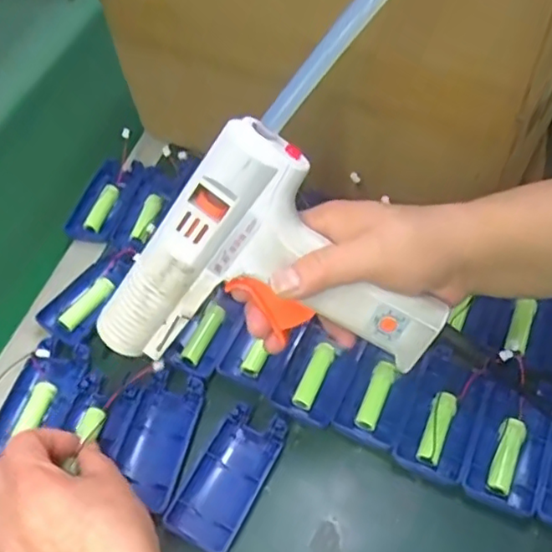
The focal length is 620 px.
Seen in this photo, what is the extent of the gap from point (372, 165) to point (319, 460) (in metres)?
0.231

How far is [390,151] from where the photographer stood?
47.5 cm

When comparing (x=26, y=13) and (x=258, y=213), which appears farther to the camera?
(x=26, y=13)

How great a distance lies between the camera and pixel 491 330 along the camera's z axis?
1.449 feet

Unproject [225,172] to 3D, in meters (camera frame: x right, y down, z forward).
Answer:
(-0.027, -0.054, 0.322)

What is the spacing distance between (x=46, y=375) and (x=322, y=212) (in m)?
0.246

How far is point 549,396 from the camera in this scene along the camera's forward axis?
41.9 cm

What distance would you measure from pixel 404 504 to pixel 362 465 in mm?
36

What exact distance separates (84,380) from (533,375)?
12.45 inches

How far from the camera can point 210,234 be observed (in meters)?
0.346

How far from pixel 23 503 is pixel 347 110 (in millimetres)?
336

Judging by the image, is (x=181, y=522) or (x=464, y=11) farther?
(x=181, y=522)

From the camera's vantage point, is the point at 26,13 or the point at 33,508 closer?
the point at 33,508

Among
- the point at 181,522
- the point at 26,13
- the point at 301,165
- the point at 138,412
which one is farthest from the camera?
the point at 26,13

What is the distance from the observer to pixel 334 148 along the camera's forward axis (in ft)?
1.621

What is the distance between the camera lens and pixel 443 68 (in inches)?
15.30

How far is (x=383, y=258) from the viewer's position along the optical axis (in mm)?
321

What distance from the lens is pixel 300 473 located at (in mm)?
412

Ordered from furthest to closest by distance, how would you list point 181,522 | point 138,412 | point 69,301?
point 69,301, point 138,412, point 181,522

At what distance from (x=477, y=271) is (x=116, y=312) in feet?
0.711

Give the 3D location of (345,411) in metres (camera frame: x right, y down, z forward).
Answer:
(0.047, 0.093, 0.422)

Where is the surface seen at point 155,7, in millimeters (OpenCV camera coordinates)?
(-88, -197, 448)

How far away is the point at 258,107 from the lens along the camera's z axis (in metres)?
0.480
